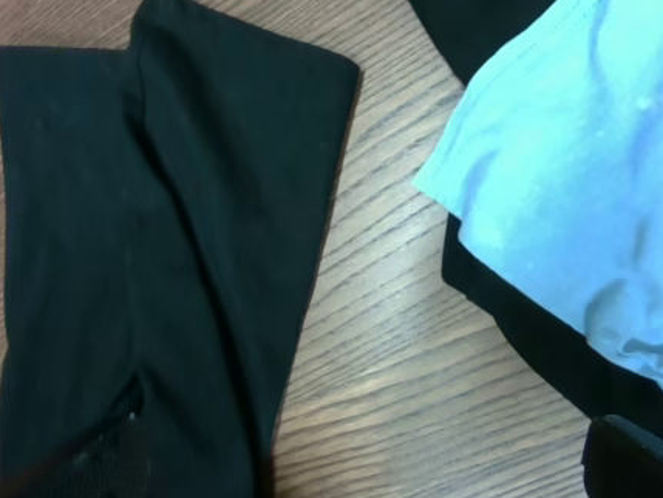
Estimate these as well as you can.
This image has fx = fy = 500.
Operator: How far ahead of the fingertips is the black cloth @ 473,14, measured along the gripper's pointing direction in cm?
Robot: 18.5 cm
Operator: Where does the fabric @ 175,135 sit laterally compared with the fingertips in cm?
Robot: left: 11.0 cm
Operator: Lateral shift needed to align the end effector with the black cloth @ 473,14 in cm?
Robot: right: 4.9 cm
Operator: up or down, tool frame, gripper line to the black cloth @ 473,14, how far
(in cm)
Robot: up: 7.8 cm
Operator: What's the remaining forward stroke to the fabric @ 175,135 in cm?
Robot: 21.7 cm
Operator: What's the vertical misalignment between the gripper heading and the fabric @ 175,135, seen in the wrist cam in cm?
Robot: up: 1.6 cm
